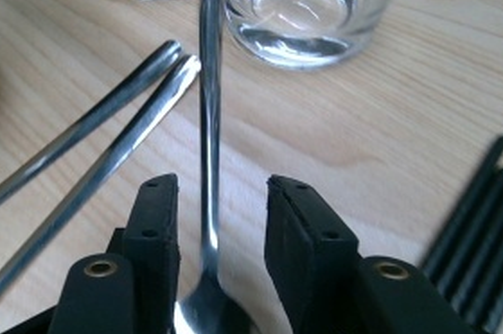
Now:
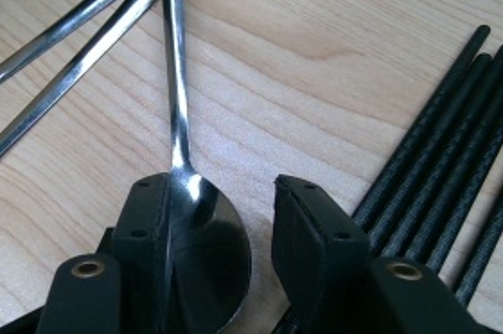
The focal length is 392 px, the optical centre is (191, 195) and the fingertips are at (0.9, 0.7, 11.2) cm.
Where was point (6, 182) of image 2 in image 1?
[28, 292]
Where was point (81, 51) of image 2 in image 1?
[106, 150]
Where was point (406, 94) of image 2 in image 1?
[427, 207]
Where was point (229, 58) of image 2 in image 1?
[248, 163]
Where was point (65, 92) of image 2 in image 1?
[88, 196]
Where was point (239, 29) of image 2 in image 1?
[260, 131]
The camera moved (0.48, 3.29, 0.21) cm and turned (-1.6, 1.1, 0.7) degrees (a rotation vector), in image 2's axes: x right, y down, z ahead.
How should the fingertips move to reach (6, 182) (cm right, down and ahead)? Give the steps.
Same point in image 1: (28, 292)
Lens distortion: small
With the camera's turn undone = (28, 292) rotated by (1.6, -1.1, -0.7) degrees = (21, 283)
Parallax in y = 283 - 182 = 101 px
Pixels from centre = 283 - 195 = 88 px
Depth = (focal length × move down - pixels from centre × move ahead) / parallax = (392 × 3.29 - 88 × 0.21) / 101 = (1289.68 - 18.48) / 101 = 1271.2 / 101 = 12.6 cm
Right of the camera = (x - centre x) × depth / focal length = (6 - 191) × 12.6 / 392 = -5.9 cm
Down from the camera = (y - centre y) × depth / focal length = (182 - 195) × 12.6 / 392 = -0.4 cm
Offset = (right, down, depth) - fingertips = (-5.9, -0.4, 12.6) - (0.9, 0.7, 11.2) = (-6.8, -1.1, 1.4) cm
Is that point where the fingertips would close? no
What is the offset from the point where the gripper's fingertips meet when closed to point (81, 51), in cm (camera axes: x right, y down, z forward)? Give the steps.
Same point in image 1: (106, 150)
Lens distortion: small
With the camera's turn undone = (106, 150) rotated by (1.6, -1.1, -0.7) degrees = (97, 140)
Parallax in y = 140 - 51 = 89 px
Pixels from centre = 140 - 195 = -55 px
Depth = (focal length × move down - pixels from centre × move ahead) / parallax = (392 × 3.29 - (-55) × 0.21) / 89 = (1289.68 - (-11.55)) / 89 = 1301.23 / 89 = 14.6 cm
Right of the camera = (x - centre x) × depth / focal length = (81 - 191) × 14.6 / 392 = -4.1 cm
Down from the camera = (y - centre y) × depth / focal length = (51 - 195) × 14.6 / 392 = -5.4 cm
Offset = (right, down, depth) - fingertips = (-4.1, -5.4, 14.6) - (0.9, 0.7, 11.2) = (-5.0, -6.1, 3.4) cm
Is that point where the fingertips would close? no
